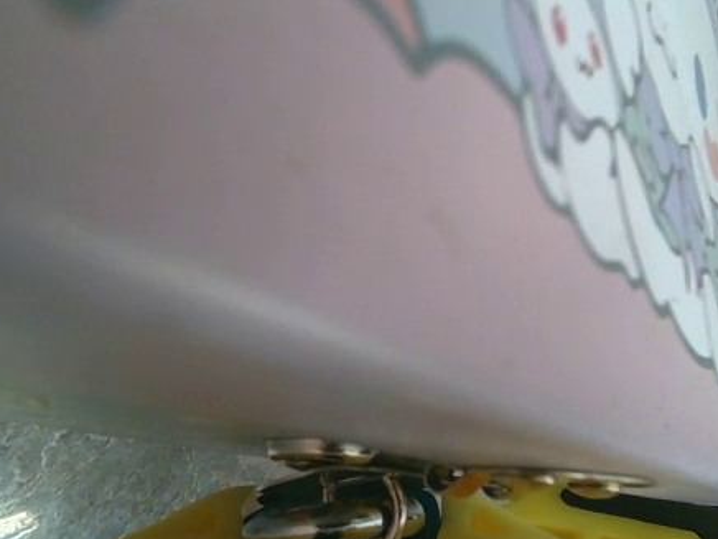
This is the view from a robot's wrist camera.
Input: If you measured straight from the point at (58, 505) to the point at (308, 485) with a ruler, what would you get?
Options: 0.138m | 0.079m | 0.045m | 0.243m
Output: 0.079m
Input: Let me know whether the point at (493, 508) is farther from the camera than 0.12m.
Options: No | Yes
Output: No
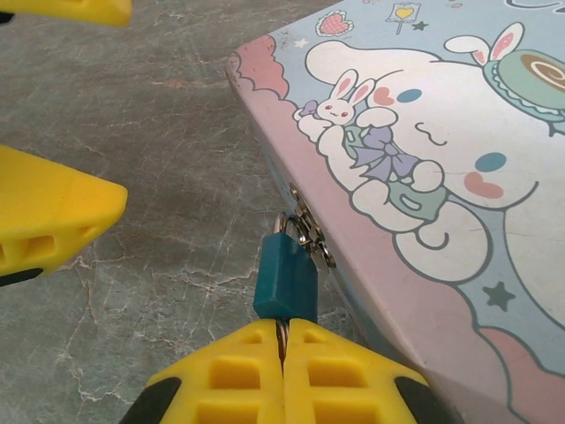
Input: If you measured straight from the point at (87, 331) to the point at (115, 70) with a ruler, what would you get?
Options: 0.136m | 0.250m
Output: 0.250m
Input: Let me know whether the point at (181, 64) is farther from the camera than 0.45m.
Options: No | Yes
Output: No
